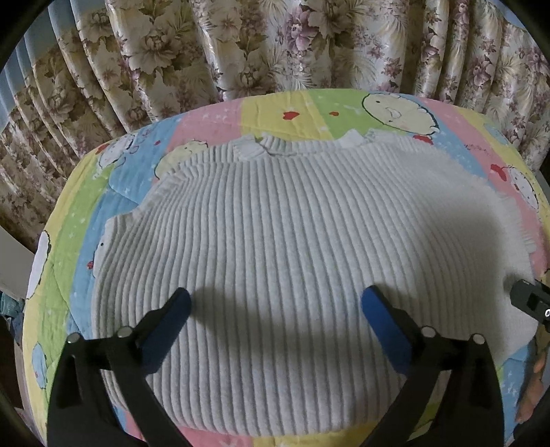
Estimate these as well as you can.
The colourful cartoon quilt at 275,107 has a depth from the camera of 0.295 m.
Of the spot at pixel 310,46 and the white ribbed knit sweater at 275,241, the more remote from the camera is the spot at pixel 310,46.
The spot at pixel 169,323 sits 0.085 m from the camera.
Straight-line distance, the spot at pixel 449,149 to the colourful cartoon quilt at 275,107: 0.276 m.
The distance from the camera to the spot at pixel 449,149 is 0.214 m.
